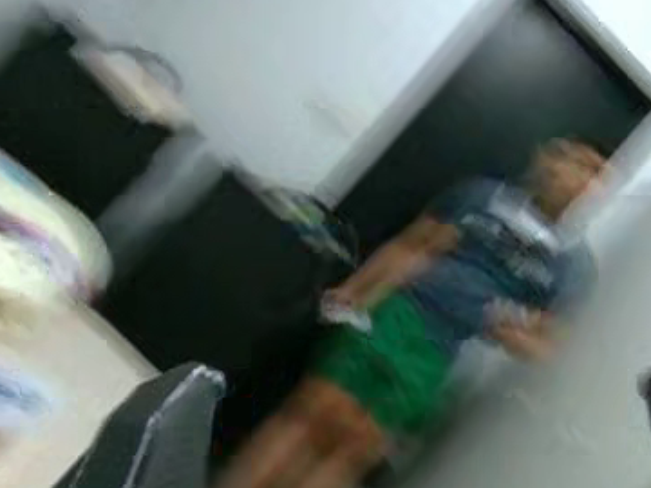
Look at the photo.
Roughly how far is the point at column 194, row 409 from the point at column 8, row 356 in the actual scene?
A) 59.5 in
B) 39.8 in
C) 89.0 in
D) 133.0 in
B

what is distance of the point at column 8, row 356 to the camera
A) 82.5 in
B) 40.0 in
B

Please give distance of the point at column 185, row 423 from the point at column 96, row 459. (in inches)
0.7 in

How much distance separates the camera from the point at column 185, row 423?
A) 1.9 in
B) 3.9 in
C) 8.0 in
B

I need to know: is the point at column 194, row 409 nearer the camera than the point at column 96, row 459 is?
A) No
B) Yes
A

